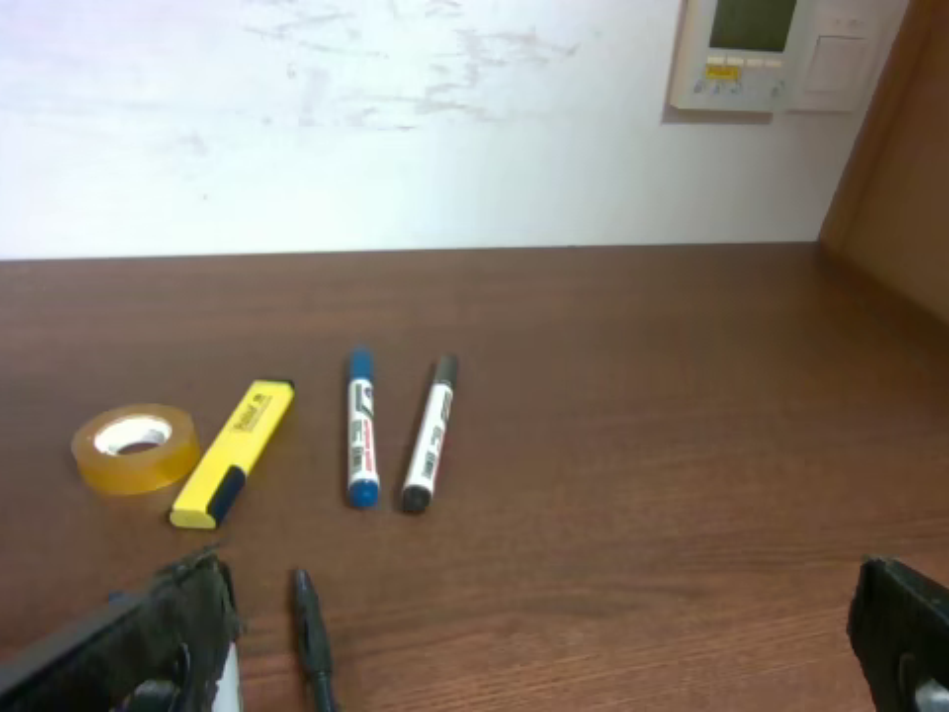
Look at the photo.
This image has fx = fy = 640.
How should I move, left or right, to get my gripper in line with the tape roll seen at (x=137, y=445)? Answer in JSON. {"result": "left"}
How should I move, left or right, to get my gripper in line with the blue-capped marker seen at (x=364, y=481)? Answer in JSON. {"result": "left"}
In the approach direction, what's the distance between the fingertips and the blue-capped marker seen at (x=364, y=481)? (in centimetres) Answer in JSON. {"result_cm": 20.1}
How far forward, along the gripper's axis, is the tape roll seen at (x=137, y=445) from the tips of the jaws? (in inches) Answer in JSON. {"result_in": 8.8}
